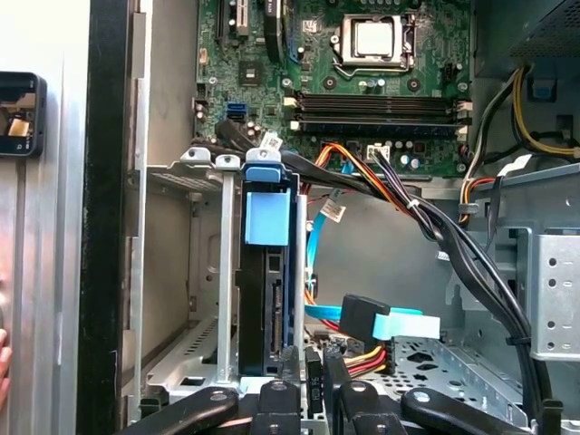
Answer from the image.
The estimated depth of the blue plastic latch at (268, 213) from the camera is 17.9 centimetres.
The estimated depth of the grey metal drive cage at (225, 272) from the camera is 18.1 centimetres.
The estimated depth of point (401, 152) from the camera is 31.6 centimetres.
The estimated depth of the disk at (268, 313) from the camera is 18.3 centimetres.
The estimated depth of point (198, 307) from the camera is 33.1 centimetres.
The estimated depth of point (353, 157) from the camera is 27.3 centimetres.
